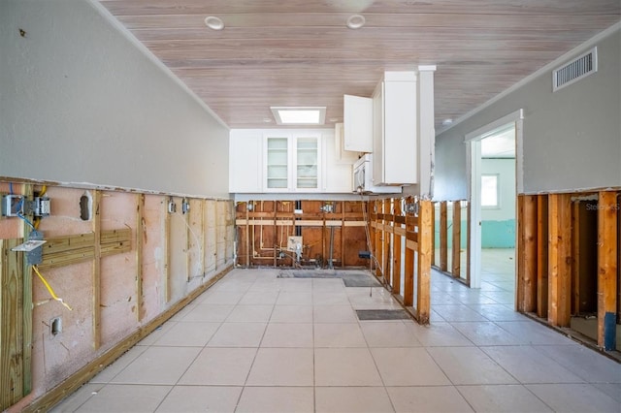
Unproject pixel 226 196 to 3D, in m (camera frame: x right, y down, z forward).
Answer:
(-1.57, -0.19, 5.18)

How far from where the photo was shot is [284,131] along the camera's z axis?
5199 millimetres

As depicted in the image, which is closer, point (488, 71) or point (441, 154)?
point (488, 71)

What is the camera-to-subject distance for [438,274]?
16.8ft

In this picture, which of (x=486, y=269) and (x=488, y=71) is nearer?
(x=488, y=71)

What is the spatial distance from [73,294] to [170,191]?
4.84ft

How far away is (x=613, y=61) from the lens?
227cm

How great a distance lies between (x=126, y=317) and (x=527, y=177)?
4.38 meters

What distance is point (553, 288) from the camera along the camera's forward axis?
9.30 ft

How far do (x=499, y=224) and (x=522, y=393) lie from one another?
7.44 meters

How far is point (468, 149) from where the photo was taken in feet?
14.3

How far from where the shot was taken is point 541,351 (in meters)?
2.38

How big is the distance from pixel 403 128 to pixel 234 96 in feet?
7.28

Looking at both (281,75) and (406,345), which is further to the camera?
(281,75)

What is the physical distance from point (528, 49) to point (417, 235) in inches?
79.6

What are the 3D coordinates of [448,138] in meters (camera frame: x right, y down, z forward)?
(2.51, -1.24, 5.03)

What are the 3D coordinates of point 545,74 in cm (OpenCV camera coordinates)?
(250, -141, 294)

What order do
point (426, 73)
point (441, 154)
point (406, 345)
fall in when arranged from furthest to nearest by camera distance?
point (441, 154)
point (426, 73)
point (406, 345)

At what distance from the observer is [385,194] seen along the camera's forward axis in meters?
4.38

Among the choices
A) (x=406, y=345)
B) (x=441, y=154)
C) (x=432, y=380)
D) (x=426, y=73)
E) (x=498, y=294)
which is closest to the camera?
(x=432, y=380)

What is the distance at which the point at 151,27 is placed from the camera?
227cm

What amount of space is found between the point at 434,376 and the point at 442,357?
322mm

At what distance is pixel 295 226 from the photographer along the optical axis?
5512mm
